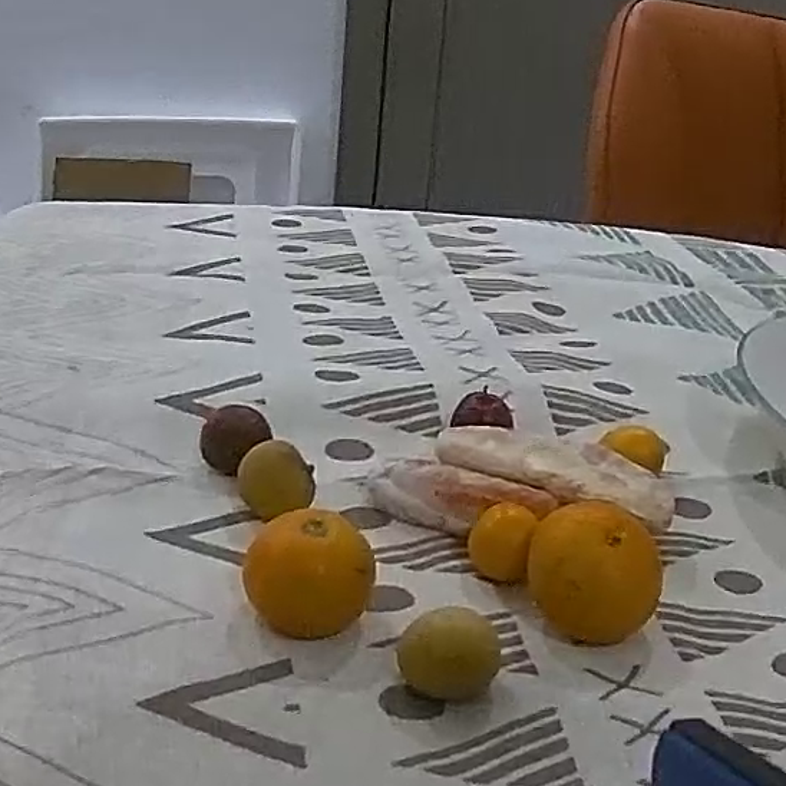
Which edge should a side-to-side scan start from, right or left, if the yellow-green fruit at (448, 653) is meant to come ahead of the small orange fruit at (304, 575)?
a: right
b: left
a
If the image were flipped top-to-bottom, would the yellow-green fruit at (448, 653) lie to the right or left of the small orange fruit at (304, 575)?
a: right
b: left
a
